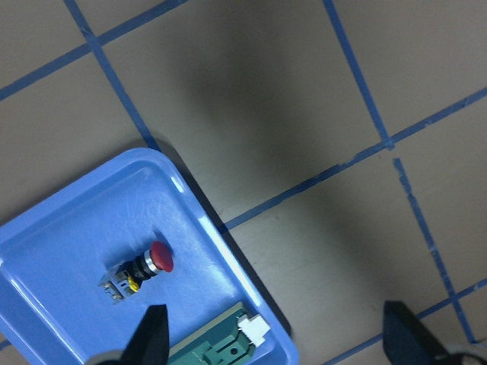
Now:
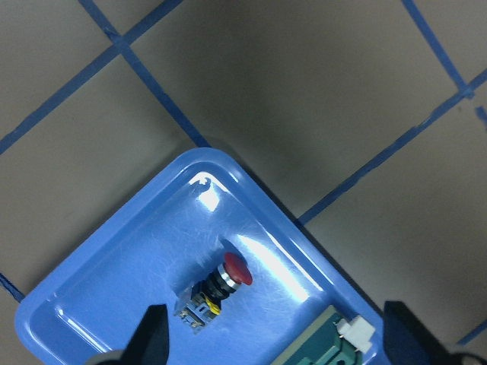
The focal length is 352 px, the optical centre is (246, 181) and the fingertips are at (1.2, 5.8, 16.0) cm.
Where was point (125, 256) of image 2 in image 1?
[66, 228]
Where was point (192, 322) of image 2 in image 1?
[113, 294]
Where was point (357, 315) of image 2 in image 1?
[257, 313]
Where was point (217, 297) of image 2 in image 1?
[138, 277]
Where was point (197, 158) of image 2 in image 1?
[143, 156]
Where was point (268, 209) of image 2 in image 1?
[199, 211]
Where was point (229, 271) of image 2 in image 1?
[153, 257]
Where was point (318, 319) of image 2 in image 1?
[226, 312]
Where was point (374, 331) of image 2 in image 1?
[268, 329]
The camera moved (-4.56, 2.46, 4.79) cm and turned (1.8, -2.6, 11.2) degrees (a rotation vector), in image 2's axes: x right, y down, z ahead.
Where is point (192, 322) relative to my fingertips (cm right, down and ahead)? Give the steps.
In image 1: (113, 294)
Lens distortion: small
With the camera's turn undone = (113, 294) rotated by (-1.8, 2.6, -11.2) degrees = (155, 327)
Parallax in x = 155 - 192 = -37 px
Pixels from centre = 155 - 246 = -91 px
Depth = (focal length × move right - pixels from centre × move ahead) / parallax = (352 × (-4.56) - (-91) × 4.79) / (-37) = (-1605.12 - (-435.89)) / (-37) = -1169.23 / (-37) = 31.6 cm
Right of the camera = (x - centre x) × depth / focal length = (192 - 246) × 31.6 / 352 = -4.8 cm
Down from the camera = (y - centre y) × depth / focal length = (322 - 181) × 31.6 / 352 = 12.7 cm
Offset = (right, down, depth) - fingertips = (-4.8, 12.7, 31.6) - (1.2, 5.8, 16.0) = (-6.0, 6.9, 15.6) cm
Between the fingers? no
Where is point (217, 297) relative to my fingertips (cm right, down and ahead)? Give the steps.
In image 1: (138, 277)
Lens distortion: small
With the camera's turn undone = (138, 277) rotated by (-1.8, 2.6, -11.2) degrees = (176, 305)
Parallax in x = 176 - 217 = -41 px
Pixels from centre = 176 - 246 = -70 px
Depth = (focal length × move right - pixels from centre × move ahead) / parallax = (352 × (-4.56) - (-70) × 4.79) / (-41) = (-1605.12 - (-335.3)) / (-41) = -1269.82 / (-41) = 31.0 cm
Right of the camera = (x - centre x) × depth / focal length = (217 - 246) × 31.0 / 352 = -2.6 cm
Down from the camera = (y - centre y) × depth / focal length = (297 - 181) × 31.0 / 352 = 10.2 cm
Offset = (right, down, depth) - fingertips = (-2.6, 10.2, 31.0) - (1.2, 5.8, 16.0) = (-3.8, 4.4, 15.0) cm
Between the fingers? no
